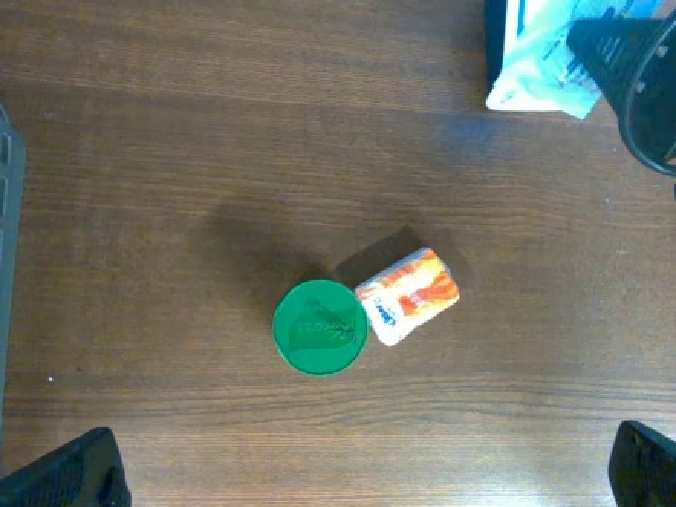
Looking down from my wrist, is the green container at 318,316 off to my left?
Yep
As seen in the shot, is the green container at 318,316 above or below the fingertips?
The green container at 318,316 appears above the fingertips in the shot.
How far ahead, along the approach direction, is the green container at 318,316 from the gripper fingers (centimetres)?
Looking down the gripper's axis, the fingertips are behind the green container at 318,316 by 22.3 cm.
